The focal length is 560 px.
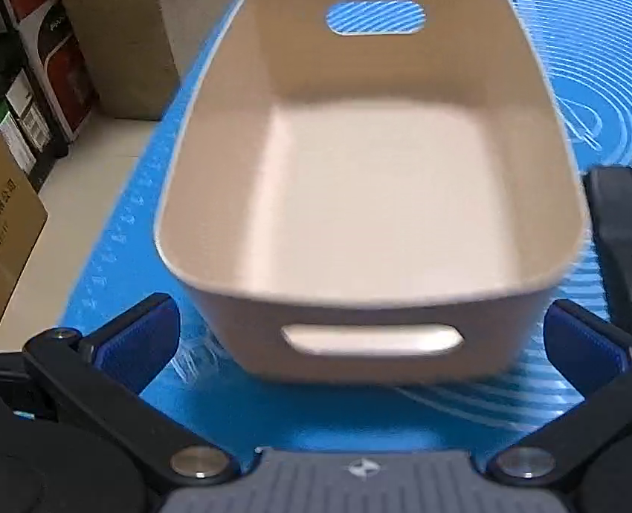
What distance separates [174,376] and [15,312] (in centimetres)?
76.3

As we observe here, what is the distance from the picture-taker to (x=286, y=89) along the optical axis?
46.4 cm

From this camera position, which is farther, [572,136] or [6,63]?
[6,63]

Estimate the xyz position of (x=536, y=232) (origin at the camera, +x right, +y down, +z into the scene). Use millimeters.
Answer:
(128, -12, 307)

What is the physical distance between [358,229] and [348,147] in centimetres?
8.6

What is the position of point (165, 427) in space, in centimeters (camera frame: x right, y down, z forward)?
(-2.1, 2.4, 7.2)

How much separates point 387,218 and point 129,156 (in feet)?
3.008

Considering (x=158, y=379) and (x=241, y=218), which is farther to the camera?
(x=241, y=218)

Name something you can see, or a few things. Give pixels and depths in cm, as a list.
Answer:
- blue mat (625, 41): 49.3 cm
- empty beige bin (372, 197): 40.6 cm

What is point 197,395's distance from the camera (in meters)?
0.328

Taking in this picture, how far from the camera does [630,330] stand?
11.62 inches

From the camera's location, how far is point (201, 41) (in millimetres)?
1159

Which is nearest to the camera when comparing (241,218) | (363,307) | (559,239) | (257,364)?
(363,307)

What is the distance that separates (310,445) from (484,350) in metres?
0.112

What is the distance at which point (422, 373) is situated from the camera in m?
0.291

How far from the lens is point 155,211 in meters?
0.422

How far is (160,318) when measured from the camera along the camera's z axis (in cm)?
12.7

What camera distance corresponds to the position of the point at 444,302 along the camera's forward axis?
21.5cm
